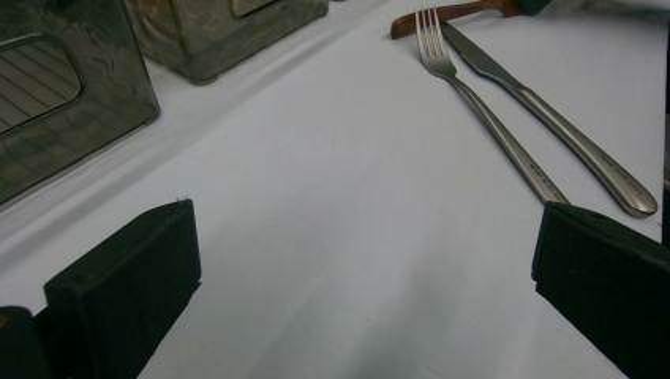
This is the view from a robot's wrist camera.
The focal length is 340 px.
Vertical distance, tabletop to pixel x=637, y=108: 0cm
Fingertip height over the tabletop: 5cm
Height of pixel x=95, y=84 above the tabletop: 4cm
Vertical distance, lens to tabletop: 14cm
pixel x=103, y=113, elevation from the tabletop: 2cm
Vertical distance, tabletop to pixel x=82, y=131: 2cm
